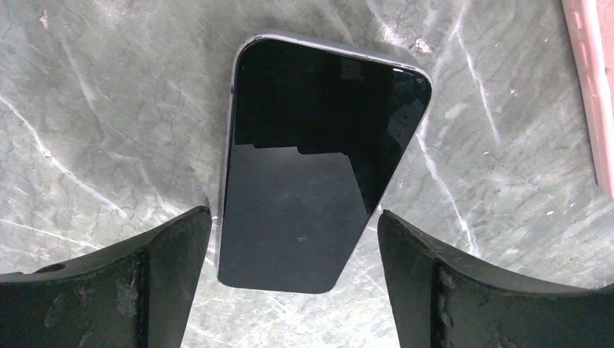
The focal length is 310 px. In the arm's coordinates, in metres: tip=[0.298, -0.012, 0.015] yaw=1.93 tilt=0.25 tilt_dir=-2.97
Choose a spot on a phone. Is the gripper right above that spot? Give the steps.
Phone: at (329, 99)
Where the gripper would land: (293, 212)
Offset right in the picture: about 0.014 m
Offset up in the picture: about 0.059 m
Picture right, in the arm's axes = (cos(yaw), sin(yaw)) = (cos(1.93), sin(1.93)) = (-0.352, 0.936)
Picture up, in the arm's axes = (-sin(yaw), cos(yaw)) = (-0.936, -0.352)
Move = offset right * picture right + offset up * picture up = 0.014 * (-0.352, 0.936) + 0.059 * (-0.936, -0.352) = (-0.060, -0.008) m
Target = tip + move = (0.298, -0.012) + (-0.060, -0.008) = (0.238, -0.020) m
Distance to move = sqrt((-0.060)^2 + (-0.008)^2) = 0.061 m
Lined up (within 0.02 m)? 0.061 >= 0.02, so no
